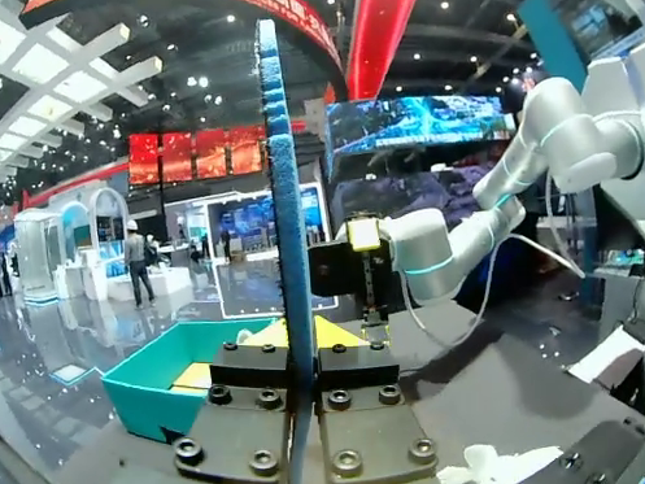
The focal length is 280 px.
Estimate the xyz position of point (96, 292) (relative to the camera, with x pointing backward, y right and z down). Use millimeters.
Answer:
(-4149, -4587, 1159)

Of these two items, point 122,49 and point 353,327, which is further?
point 122,49

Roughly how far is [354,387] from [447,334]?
77.7 cm

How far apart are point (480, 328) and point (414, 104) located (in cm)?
249.3

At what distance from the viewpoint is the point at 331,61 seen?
4.460m

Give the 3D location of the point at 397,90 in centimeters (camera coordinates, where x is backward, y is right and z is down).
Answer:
(-571.4, 183.9, -361.7)

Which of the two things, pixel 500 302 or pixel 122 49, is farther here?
pixel 122 49

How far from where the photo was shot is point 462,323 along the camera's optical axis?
29.81 inches

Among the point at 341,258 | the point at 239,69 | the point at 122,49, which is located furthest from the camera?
the point at 239,69

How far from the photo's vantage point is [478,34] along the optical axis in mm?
3877

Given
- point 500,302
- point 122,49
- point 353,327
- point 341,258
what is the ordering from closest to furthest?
point 341,258 → point 353,327 → point 500,302 → point 122,49

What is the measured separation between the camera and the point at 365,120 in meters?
2.462

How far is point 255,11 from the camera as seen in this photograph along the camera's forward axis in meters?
3.085

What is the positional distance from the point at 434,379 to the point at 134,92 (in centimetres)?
653.5

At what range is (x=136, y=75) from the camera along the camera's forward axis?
363.0 centimetres

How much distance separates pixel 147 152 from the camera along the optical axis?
5.890 m

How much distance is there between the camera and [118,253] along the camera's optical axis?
16.759 feet

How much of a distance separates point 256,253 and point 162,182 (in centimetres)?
309.4

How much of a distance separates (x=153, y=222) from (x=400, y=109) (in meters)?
6.297

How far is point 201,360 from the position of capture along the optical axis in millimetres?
717

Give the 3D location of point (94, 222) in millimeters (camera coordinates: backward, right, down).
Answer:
(-4393, -4905, -293)

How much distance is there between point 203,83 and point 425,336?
621.7 centimetres

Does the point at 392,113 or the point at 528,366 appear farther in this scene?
the point at 392,113
